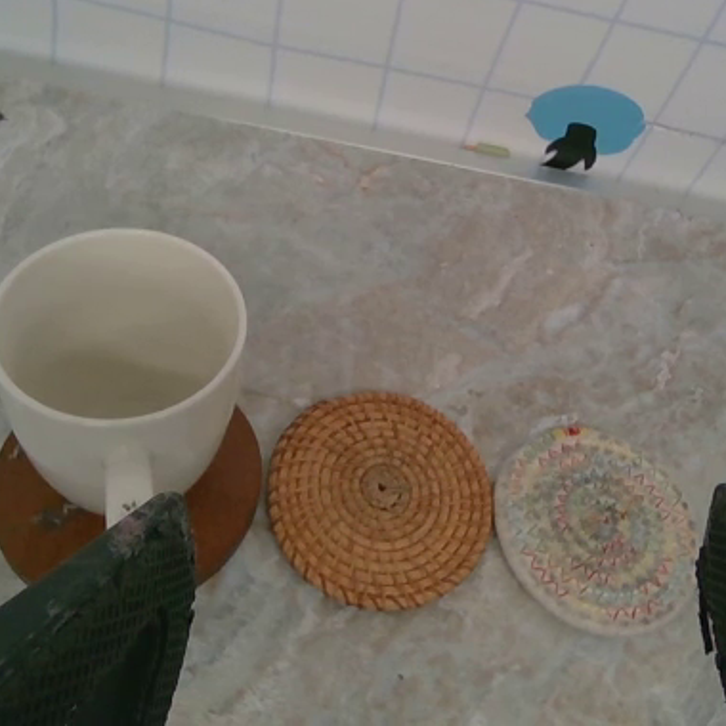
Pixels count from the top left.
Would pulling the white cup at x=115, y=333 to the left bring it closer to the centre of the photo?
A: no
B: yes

A

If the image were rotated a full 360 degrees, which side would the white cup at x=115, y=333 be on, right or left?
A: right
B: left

B

